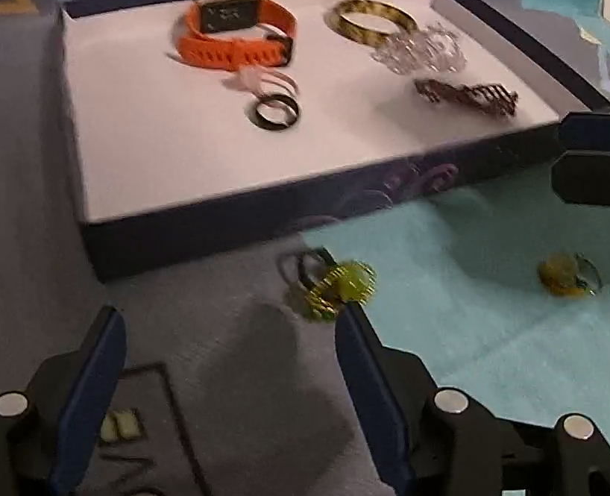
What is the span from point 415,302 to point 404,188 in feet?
0.152

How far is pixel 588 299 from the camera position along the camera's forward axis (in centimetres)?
17.7

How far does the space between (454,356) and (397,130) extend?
12.0 centimetres

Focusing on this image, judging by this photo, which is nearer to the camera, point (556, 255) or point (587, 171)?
point (587, 171)

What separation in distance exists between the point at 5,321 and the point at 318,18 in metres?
0.270

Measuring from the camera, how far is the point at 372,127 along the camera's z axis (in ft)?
0.727

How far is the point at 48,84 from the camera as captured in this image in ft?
0.686

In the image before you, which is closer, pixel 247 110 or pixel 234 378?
pixel 234 378

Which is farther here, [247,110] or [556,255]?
[247,110]

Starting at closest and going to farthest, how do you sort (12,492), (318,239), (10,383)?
1. (12,492)
2. (10,383)
3. (318,239)

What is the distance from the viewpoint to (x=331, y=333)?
0.501 feet

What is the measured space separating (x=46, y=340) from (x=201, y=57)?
168 millimetres

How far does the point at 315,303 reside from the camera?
154 millimetres

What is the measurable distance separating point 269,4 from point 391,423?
0.254 metres

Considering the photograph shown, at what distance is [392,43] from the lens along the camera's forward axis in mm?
264

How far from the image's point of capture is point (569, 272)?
176 mm

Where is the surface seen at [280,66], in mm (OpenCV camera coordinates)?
(-12, -101, 242)

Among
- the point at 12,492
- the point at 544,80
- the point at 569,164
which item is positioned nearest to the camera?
the point at 12,492

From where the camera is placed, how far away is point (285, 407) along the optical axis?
0.134 m

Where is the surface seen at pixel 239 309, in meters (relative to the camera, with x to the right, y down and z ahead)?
(-0.021, 0.021, 0.152)

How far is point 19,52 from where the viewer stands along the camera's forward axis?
0.225 m

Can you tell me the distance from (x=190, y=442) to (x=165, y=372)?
0.079ft

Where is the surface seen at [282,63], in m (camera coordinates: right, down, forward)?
(-0.011, -0.103, 0.242)
